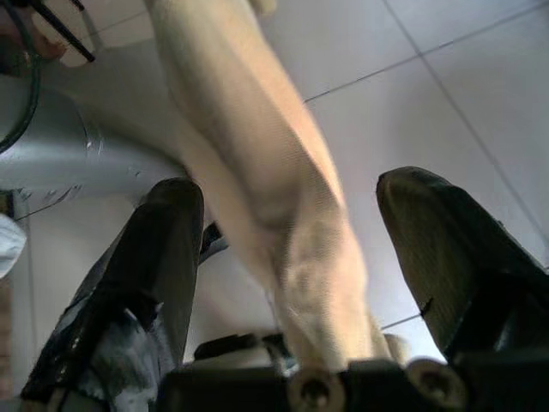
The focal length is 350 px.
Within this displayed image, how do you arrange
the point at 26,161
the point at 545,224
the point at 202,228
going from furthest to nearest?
the point at 545,224 → the point at 26,161 → the point at 202,228

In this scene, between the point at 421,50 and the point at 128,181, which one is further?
the point at 421,50

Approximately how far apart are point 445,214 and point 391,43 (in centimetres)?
91.9

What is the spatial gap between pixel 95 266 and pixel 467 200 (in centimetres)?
7.9

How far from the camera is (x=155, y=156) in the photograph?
1.266 feet

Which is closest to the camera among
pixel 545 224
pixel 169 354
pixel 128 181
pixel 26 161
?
pixel 169 354

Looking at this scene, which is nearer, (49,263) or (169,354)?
(169,354)

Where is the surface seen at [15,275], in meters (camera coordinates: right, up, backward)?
(-0.648, -0.186, -0.865)

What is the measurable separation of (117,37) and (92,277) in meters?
1.11

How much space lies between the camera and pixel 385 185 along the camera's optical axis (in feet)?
0.32

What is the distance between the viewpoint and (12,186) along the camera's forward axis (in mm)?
266

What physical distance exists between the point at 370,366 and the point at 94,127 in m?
0.32

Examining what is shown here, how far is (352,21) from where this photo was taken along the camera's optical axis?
2.988 feet

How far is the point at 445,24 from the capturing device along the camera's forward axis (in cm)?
84.8

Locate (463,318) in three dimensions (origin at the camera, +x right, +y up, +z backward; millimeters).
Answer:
(35, -22, -64)

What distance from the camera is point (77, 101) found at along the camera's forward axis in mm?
302

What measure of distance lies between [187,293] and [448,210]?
0.06 metres

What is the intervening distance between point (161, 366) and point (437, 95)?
85.9cm

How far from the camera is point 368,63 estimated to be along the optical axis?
851mm

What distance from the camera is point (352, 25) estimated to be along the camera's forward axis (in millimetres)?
906

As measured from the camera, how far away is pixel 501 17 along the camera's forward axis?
2.738 ft

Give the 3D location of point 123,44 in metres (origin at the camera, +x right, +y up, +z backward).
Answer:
(-0.420, 0.439, -0.962)

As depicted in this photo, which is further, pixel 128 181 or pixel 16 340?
pixel 16 340
